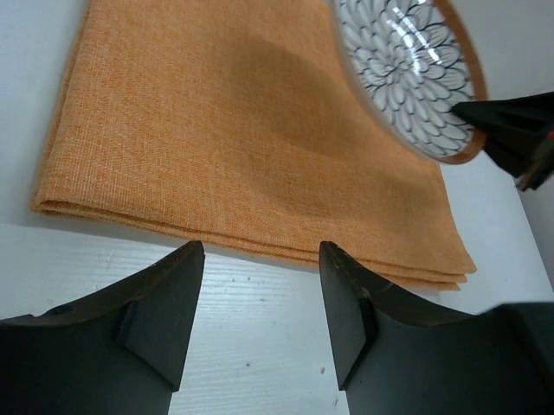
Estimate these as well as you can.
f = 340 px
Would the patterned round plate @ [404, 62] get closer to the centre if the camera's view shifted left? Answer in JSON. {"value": "no"}
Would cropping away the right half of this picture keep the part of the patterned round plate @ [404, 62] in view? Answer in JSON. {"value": "no"}
